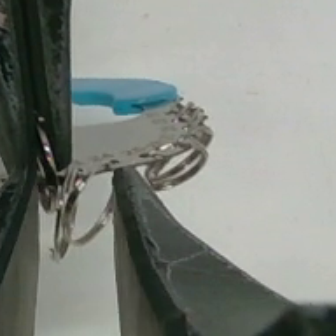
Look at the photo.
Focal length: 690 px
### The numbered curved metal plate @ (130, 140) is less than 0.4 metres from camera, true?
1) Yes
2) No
1) Yes

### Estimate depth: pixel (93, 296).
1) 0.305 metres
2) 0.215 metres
1) 0.305 metres

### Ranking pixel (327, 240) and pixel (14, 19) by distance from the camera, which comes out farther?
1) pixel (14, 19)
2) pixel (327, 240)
2) pixel (327, 240)

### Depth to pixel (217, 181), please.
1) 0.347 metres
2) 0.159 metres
1) 0.347 metres

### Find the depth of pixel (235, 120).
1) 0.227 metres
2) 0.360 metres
2) 0.360 metres

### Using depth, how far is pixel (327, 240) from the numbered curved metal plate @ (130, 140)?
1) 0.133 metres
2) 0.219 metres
2) 0.219 metres

